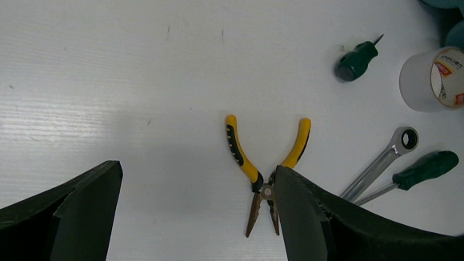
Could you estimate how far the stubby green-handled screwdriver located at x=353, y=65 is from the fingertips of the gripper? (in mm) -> 318 millimeters
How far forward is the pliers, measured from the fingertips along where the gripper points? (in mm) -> 108 millimeters
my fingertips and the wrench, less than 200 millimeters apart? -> no
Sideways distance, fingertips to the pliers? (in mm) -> 73 millimeters right
